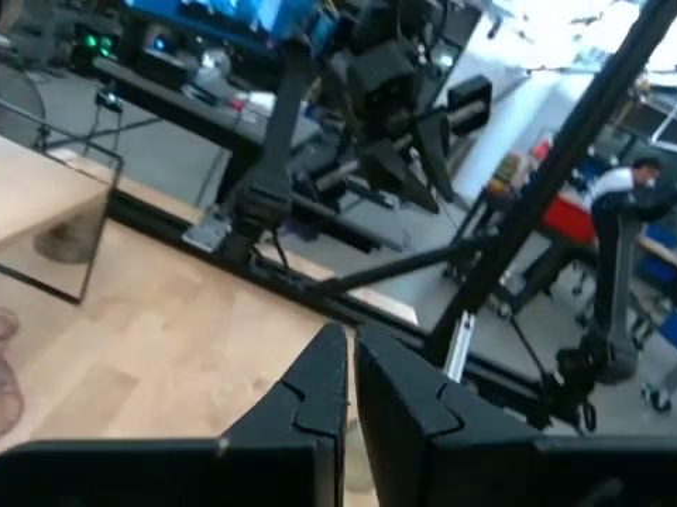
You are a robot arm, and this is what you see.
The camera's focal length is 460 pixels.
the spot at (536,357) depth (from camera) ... 3.36 metres
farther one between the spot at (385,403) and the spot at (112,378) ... the spot at (112,378)
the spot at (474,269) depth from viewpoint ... 0.72 metres
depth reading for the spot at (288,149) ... 0.70 metres
